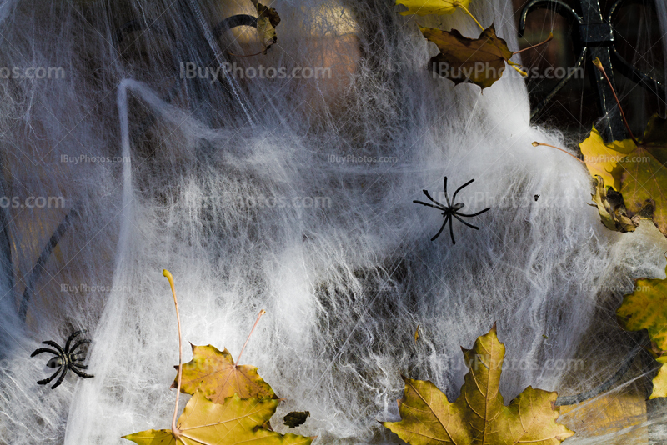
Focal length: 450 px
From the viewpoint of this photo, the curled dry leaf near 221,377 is 28.5 cm away.
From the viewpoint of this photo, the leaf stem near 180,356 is 26.8 cm away.
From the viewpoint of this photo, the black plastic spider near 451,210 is 29.5 cm away.
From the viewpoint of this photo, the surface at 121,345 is 29.2 cm away.
